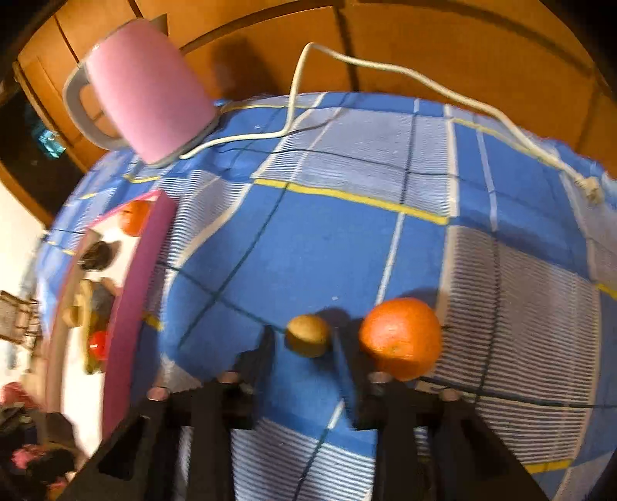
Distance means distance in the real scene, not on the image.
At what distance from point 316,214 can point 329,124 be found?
0.134 metres

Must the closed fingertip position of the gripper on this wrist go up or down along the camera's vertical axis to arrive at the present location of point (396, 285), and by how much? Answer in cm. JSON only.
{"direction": "up", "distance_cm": 2.7}

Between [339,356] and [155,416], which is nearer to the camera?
[155,416]

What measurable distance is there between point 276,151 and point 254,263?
12.8cm

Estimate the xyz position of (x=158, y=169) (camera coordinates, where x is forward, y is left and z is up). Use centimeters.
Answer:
(28.8, 22.1, 15.1)

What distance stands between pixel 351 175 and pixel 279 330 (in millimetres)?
134

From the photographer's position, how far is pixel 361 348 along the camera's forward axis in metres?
0.099

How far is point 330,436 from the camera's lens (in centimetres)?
10.4

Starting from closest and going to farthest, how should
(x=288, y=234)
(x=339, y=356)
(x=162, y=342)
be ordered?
(x=339, y=356), (x=162, y=342), (x=288, y=234)

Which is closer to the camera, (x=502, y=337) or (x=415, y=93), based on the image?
(x=502, y=337)

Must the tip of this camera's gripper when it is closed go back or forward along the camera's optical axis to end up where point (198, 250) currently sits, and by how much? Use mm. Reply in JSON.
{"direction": "forward", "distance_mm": 29}

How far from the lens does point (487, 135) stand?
6.71 inches

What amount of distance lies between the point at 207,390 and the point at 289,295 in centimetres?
8.6

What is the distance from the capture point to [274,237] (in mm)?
170

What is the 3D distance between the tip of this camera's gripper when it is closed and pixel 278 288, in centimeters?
3.7

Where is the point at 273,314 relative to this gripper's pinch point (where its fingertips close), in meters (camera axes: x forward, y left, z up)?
(0.014, 0.020, 0.009)

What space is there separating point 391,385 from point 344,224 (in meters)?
0.116

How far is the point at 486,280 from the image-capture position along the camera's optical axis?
12.0 cm

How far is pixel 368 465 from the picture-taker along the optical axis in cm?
9.0

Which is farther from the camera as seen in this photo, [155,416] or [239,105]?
[239,105]

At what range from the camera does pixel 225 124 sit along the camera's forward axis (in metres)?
0.284

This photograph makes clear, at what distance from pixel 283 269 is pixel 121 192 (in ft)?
1.111

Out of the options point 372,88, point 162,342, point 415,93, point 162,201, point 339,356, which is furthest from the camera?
point 372,88

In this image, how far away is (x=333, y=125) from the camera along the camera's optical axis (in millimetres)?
224

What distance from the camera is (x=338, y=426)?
0.106 meters

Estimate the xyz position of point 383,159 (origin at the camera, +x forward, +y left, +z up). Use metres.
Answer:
(0.186, -0.070, 0.097)

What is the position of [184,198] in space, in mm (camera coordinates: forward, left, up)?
(194, 111, 66)
